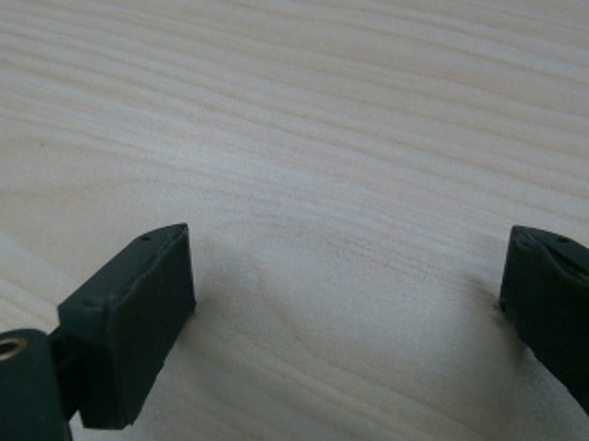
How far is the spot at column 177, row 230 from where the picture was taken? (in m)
0.086 metres
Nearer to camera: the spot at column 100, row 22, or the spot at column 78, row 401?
the spot at column 78, row 401
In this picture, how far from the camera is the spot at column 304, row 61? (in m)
0.147 metres
